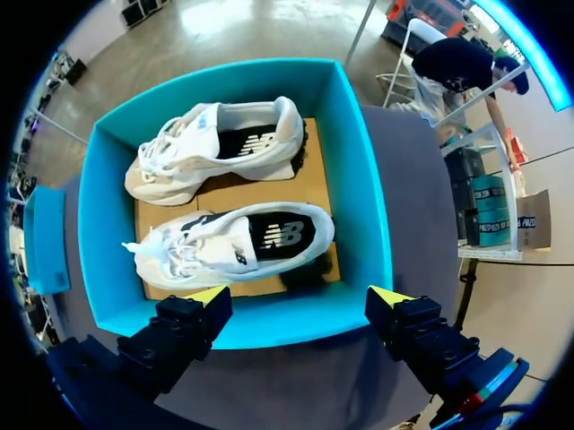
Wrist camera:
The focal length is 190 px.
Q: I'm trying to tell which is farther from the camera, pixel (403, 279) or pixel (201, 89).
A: pixel (403, 279)
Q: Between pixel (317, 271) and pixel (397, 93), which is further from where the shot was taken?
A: pixel (397, 93)
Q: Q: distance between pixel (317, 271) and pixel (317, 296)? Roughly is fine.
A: 5 cm
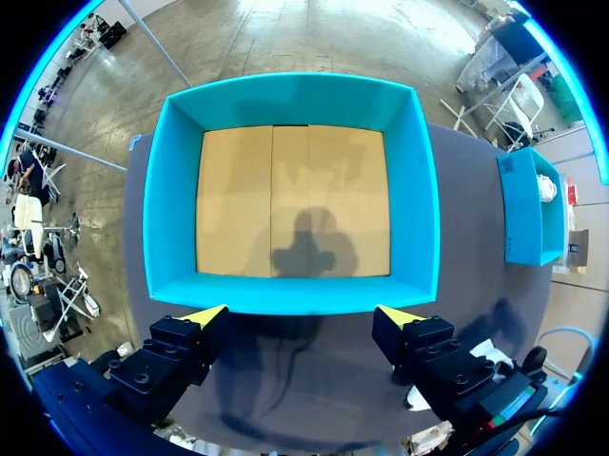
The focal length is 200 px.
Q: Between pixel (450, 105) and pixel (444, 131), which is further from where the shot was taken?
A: pixel (450, 105)
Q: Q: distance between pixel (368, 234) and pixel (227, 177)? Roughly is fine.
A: 27 cm
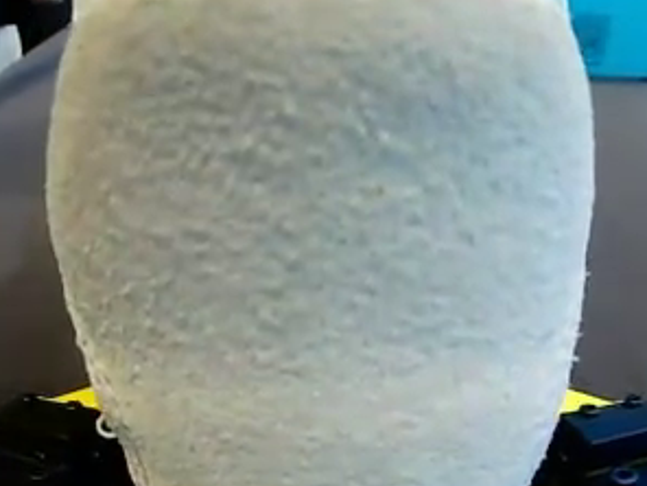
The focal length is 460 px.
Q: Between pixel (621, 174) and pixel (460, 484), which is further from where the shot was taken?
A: pixel (621, 174)
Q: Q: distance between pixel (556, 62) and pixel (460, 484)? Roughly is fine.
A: 6 cm
